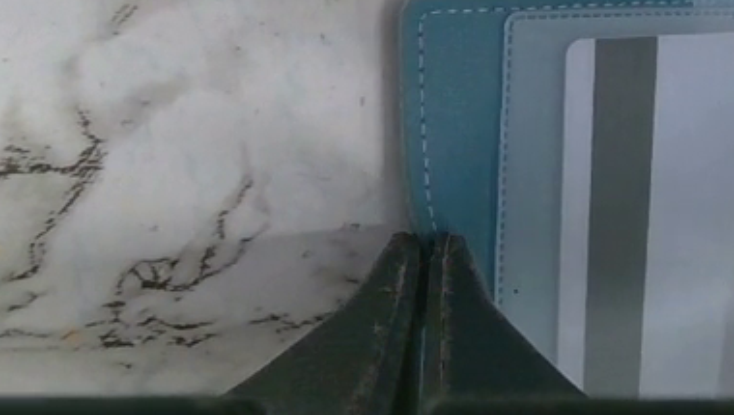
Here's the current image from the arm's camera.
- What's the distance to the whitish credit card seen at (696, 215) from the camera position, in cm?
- Close to 17.2 centimetres.
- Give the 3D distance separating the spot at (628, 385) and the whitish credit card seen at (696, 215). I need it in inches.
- Close to 1.6 inches.
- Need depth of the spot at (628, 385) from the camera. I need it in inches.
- About 7.1 inches.
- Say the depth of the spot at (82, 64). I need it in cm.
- 12.8 centimetres.
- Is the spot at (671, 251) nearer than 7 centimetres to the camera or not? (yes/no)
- No
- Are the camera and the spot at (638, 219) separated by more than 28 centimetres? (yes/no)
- No
